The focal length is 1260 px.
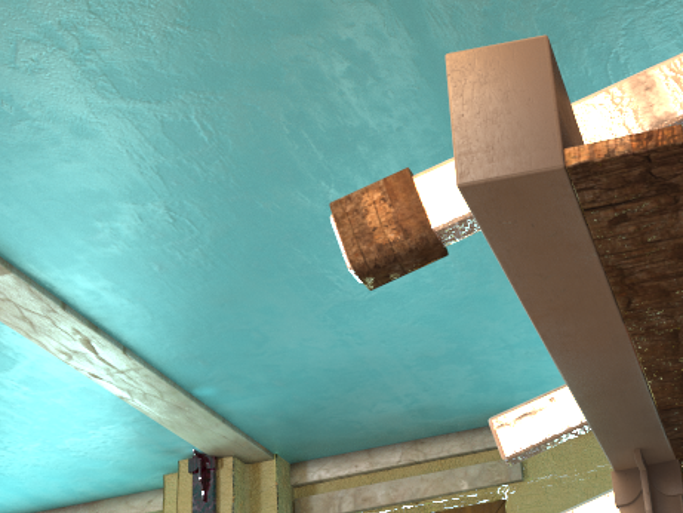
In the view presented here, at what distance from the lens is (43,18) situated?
496 cm

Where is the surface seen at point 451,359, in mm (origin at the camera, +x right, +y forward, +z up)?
(714, 8004, -651)

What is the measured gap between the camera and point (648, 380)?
110 inches

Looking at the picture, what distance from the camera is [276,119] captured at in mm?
5577

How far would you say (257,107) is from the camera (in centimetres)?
549

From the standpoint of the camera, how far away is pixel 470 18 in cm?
499

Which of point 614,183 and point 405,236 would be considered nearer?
point 614,183

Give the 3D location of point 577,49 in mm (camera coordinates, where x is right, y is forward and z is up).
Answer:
(960, 5174, 859)

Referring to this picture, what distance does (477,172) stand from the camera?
2.01 meters

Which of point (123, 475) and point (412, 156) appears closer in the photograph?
point (412, 156)

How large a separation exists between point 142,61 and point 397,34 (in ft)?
3.24

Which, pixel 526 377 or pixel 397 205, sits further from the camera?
pixel 526 377

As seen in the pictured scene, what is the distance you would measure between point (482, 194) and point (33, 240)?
4.70 metres

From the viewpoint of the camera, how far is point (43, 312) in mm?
7026

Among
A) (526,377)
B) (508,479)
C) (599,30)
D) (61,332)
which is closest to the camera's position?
(599,30)

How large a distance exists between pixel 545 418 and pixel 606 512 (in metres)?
1.10

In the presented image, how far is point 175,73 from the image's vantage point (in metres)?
5.28

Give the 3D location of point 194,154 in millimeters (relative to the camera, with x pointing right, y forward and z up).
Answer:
(-617, 5806, 442)

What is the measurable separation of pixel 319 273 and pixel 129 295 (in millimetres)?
986

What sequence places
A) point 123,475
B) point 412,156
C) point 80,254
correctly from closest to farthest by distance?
point 412,156 → point 80,254 → point 123,475

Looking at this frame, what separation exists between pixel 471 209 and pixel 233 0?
118 inches

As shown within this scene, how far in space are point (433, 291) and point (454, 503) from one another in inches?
102

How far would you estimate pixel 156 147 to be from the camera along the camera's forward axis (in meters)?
5.75
